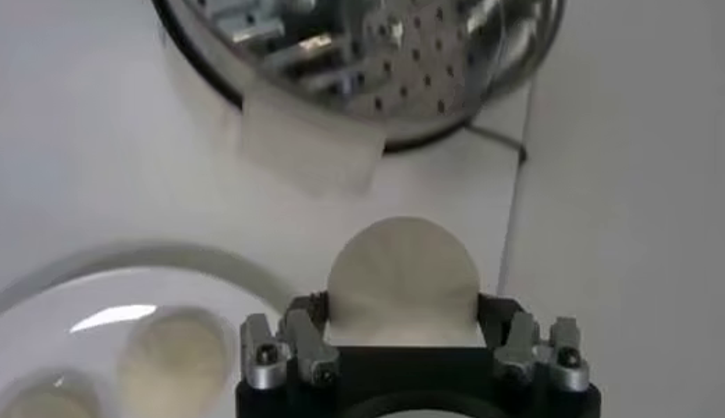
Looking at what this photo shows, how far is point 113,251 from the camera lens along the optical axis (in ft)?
1.343

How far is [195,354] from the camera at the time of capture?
40.9cm

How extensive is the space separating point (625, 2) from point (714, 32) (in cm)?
20.3

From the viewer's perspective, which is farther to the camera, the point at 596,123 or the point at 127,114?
the point at 596,123

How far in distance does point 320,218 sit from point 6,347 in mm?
274

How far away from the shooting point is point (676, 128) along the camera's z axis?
26.67 inches

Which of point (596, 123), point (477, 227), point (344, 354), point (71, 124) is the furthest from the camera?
point (596, 123)

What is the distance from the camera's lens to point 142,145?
0.432 meters

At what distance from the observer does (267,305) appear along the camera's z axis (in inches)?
17.06

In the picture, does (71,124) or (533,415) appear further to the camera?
(71,124)

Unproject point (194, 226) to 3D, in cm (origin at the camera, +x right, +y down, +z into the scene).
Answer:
(-15.8, 1.6, 43.5)

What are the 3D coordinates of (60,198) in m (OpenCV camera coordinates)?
(-0.262, -0.009, 0.403)

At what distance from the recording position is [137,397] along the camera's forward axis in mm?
392

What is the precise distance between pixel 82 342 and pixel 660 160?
2.446ft

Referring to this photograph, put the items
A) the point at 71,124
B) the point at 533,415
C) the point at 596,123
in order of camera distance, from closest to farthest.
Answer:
the point at 533,415
the point at 71,124
the point at 596,123

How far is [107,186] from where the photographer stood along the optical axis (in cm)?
41.7

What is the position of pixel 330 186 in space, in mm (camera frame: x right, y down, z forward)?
(-33, -25, 484)

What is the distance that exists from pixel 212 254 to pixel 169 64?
192mm

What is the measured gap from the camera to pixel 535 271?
0.548 m

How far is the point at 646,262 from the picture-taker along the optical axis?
2.005 feet

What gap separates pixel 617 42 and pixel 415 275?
0.631m

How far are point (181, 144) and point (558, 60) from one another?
1.643ft
